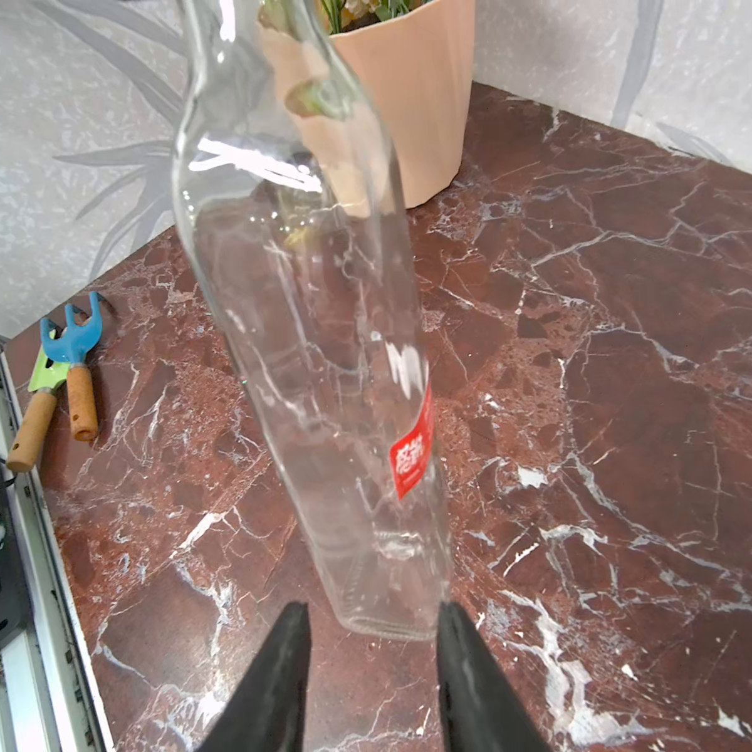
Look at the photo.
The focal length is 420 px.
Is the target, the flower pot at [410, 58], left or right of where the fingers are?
right
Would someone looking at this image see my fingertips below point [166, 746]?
no
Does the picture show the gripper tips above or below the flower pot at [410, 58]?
below
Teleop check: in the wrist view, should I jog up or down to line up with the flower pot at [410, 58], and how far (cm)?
15.4 up
